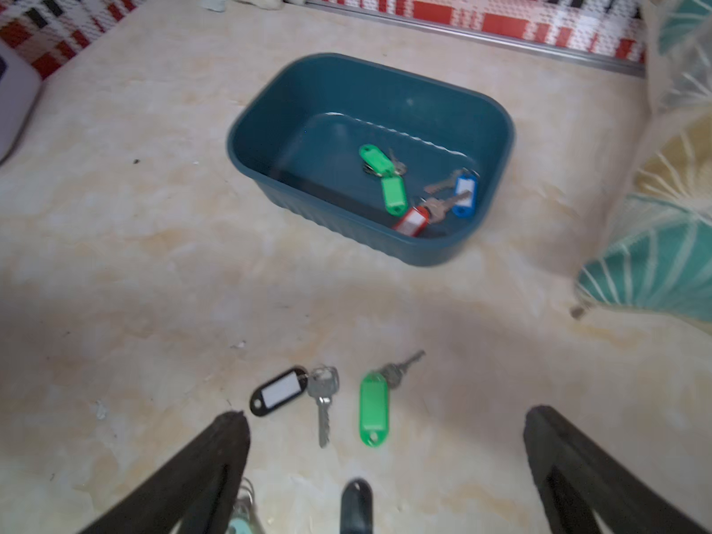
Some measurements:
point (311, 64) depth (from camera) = 319 mm
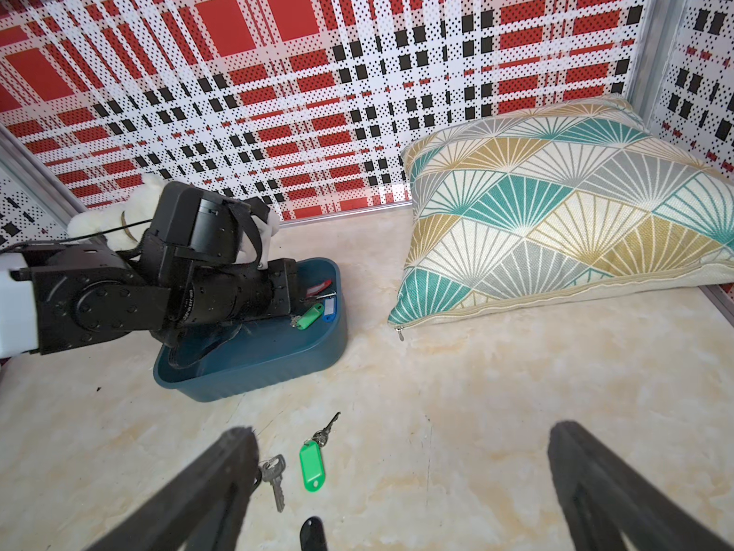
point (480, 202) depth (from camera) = 354 mm
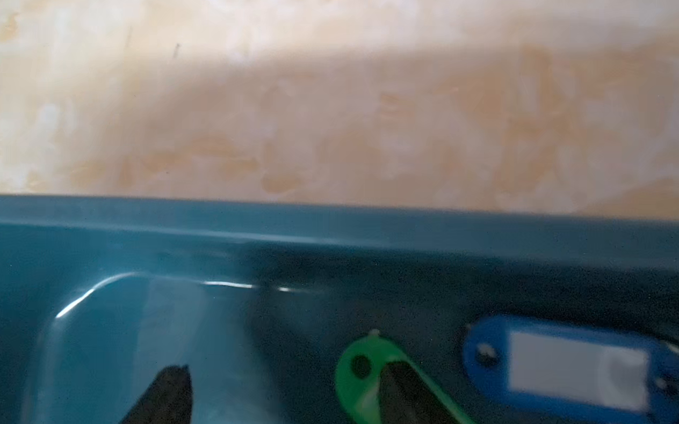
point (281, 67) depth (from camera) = 130 mm
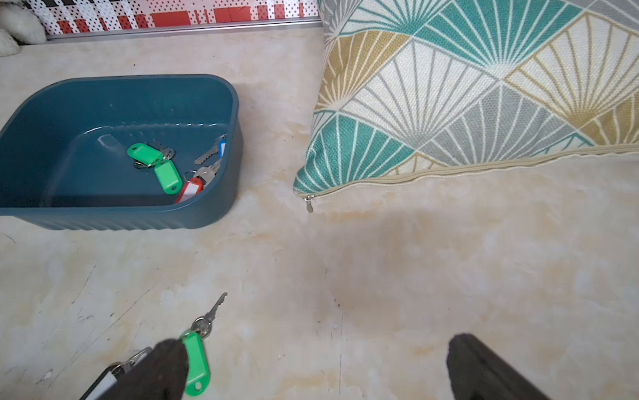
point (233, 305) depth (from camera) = 269 mm
